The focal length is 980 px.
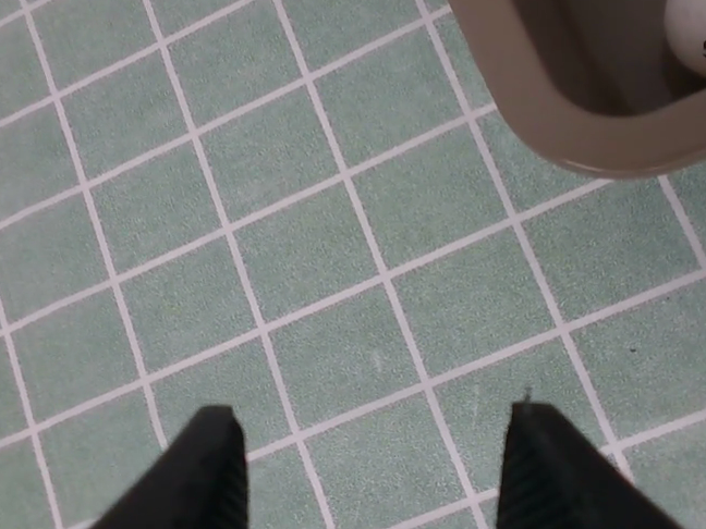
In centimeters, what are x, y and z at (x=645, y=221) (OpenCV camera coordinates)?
(9.3, -1.4, 31.4)

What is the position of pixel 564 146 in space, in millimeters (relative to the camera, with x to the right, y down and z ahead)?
(51, -28, 235)

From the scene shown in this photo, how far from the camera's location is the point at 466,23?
0.25 metres

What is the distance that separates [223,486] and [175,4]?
1.002 ft

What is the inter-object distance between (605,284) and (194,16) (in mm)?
181

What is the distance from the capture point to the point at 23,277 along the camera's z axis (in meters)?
0.37

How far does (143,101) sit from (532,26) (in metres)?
0.17

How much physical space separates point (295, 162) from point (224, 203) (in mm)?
30

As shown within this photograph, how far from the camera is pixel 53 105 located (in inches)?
14.97

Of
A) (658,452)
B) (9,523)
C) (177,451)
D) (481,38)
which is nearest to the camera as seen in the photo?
(177,451)

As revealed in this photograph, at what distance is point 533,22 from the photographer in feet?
0.85

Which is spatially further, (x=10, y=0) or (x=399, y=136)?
(x=10, y=0)

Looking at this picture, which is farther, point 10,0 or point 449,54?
point 10,0

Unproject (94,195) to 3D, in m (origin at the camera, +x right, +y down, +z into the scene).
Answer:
(-0.097, -0.026, 0.370)

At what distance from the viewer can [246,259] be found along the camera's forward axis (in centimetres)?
35.0

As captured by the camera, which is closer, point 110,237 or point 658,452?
point 658,452

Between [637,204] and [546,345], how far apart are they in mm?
54

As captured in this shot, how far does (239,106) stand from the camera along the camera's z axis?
35.9cm

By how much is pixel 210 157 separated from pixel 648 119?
17.7 cm

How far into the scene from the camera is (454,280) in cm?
32.9

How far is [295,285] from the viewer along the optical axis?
0.34 metres

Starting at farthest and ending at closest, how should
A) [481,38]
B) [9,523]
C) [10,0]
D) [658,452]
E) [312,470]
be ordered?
[10,0]
[9,523]
[312,470]
[658,452]
[481,38]

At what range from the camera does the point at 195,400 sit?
1.139 feet
